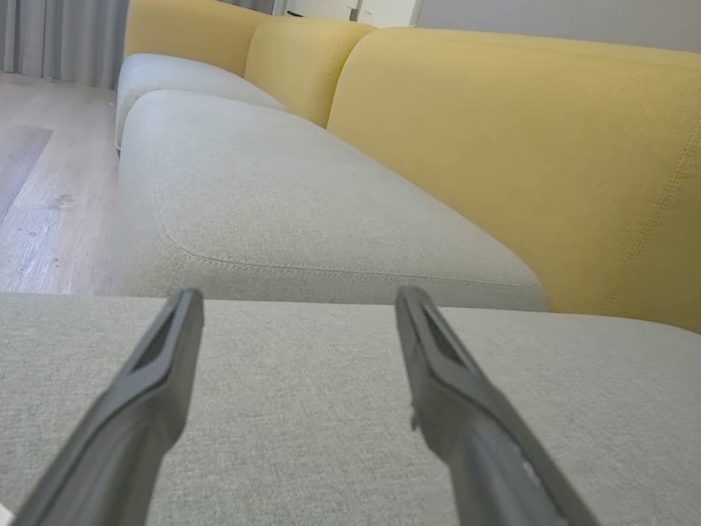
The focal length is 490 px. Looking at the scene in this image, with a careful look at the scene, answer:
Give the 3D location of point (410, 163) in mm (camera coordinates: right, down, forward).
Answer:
(132, -227, 1143)

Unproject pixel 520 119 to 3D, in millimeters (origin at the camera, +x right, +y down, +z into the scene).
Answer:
(286, -243, 869)

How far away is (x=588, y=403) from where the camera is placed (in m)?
0.33

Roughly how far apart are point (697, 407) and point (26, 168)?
5.632ft

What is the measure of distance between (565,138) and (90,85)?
10.394 feet

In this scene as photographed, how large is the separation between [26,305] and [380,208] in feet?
1.63

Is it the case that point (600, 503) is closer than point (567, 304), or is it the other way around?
point (600, 503)

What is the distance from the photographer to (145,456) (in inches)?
2.79

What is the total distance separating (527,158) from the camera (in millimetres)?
848

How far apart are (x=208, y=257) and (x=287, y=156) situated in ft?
1.28

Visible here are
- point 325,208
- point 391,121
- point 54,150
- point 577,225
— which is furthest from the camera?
point 54,150

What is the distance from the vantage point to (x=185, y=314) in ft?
0.30

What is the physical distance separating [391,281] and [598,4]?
3.149 ft

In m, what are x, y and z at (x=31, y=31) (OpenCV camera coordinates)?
(-1.941, -1.418, 2.778)

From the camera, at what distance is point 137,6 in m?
2.32

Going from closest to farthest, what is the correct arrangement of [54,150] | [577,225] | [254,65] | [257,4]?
[577,225] < [54,150] < [254,65] < [257,4]

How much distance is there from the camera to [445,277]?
62.4 cm

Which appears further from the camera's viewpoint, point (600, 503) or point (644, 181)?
point (644, 181)

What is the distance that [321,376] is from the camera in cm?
27.6

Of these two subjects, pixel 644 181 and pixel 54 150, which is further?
pixel 54 150

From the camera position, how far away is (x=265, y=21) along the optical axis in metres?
2.41

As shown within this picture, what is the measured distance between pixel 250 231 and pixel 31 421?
366mm

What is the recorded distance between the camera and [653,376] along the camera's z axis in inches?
16.12
